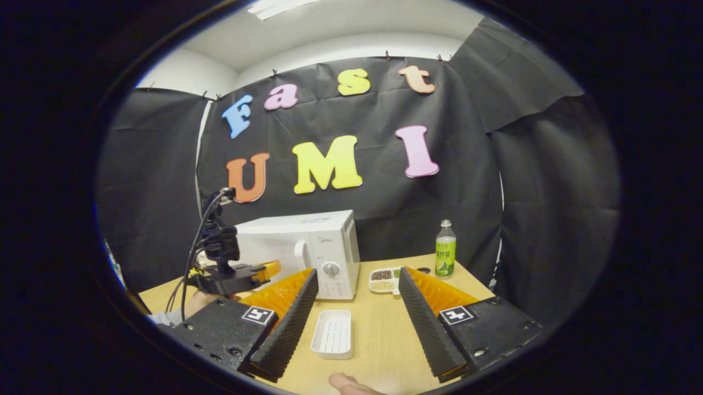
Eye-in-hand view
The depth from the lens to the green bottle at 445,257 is 43.5 cm.
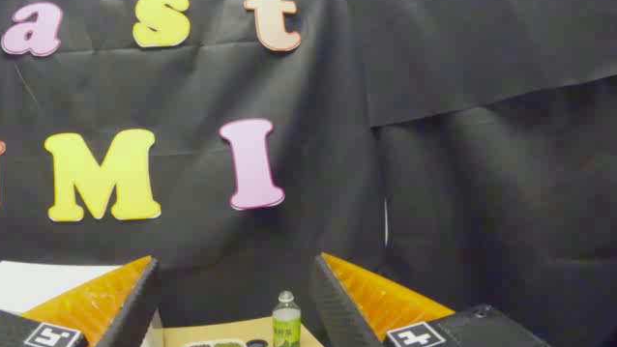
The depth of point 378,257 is 112.1 cm.
